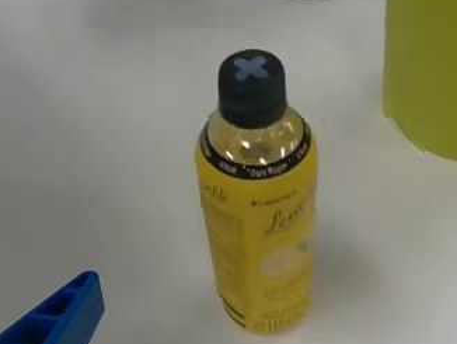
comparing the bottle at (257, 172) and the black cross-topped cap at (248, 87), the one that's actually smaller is the black cross-topped cap.
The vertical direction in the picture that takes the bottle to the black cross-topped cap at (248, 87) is up.
